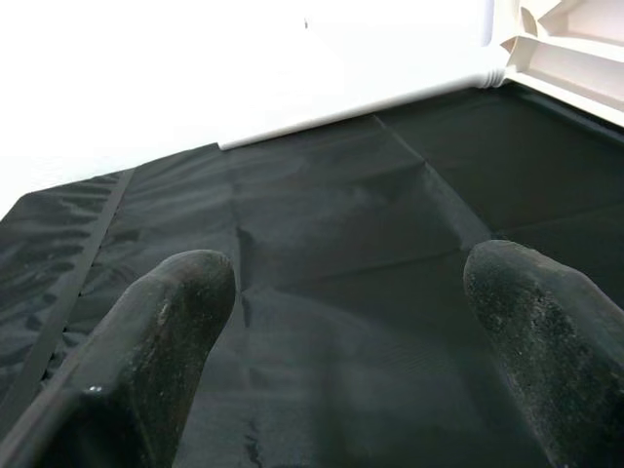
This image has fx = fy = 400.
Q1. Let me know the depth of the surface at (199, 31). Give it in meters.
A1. 0.482

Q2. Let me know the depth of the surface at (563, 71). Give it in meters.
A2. 0.413

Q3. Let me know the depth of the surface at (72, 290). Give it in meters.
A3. 0.342

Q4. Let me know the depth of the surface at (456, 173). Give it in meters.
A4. 0.371

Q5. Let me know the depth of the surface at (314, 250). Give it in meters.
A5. 0.318

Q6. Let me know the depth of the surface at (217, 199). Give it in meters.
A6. 0.428

